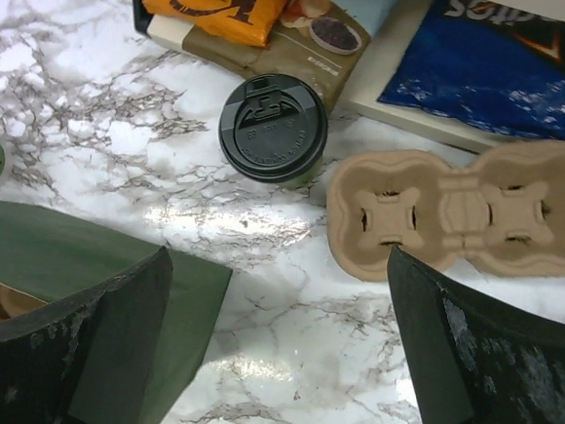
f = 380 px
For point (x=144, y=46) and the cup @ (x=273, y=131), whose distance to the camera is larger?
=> Point (x=144, y=46)
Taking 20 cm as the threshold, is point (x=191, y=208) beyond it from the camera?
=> Yes
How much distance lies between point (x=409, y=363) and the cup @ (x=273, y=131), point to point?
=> 21.5 cm
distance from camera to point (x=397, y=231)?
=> 34.3 cm
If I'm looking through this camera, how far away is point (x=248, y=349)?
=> 39.9 cm
